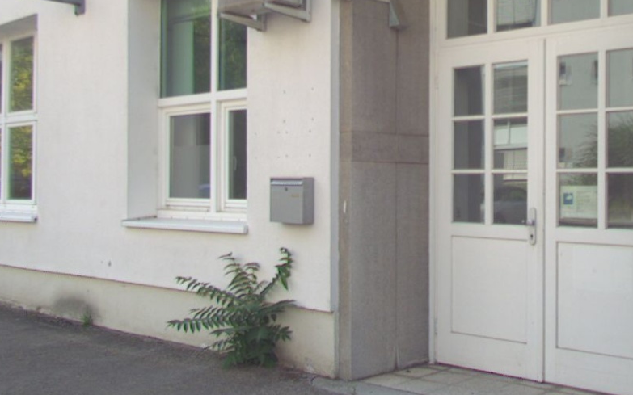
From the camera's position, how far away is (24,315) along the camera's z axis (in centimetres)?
904

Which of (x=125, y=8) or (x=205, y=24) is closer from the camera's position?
(x=125, y=8)

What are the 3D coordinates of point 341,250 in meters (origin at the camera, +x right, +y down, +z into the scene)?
(0.18, 0.35, 5.65)

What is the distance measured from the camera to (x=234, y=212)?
698cm

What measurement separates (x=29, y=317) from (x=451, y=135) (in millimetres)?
5189

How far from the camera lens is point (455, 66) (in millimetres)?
5871

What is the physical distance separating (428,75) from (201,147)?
114 inches

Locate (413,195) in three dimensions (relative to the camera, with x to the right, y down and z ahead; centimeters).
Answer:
(72, -2, 594)

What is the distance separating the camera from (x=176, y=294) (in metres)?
7.05

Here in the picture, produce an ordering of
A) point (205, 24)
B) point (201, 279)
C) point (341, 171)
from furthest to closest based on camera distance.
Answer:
point (205, 24)
point (201, 279)
point (341, 171)

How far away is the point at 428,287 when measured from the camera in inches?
236

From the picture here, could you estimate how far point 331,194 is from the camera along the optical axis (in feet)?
18.5

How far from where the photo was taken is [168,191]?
779cm

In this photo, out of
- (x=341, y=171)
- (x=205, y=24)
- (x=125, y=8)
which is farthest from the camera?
(x=205, y=24)

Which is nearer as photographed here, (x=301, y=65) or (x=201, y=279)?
(x=301, y=65)

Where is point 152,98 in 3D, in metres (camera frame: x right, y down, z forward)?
(-1.51, -0.90, 7.72)

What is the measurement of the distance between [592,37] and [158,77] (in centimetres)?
423

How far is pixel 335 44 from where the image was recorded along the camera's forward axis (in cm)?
563

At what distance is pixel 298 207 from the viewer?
5710 mm

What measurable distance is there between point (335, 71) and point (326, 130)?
41 centimetres

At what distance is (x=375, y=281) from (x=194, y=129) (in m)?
2.98

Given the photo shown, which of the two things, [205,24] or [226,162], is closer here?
[226,162]

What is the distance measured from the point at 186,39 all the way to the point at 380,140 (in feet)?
10.1
